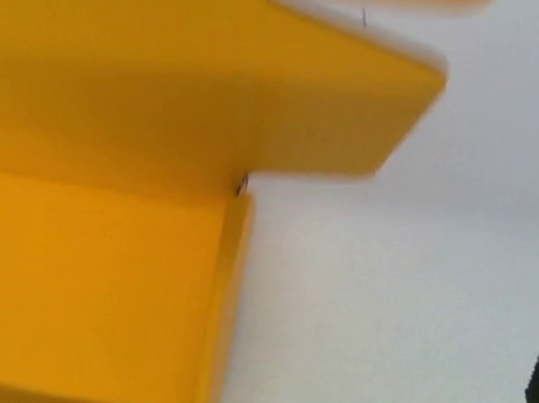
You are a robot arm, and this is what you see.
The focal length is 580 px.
> Left of the end effector or right of it, where's the tray at pixel (43, 279)?
left
> How far back from the lens is the tray at pixel (43, 279)?
223 mm
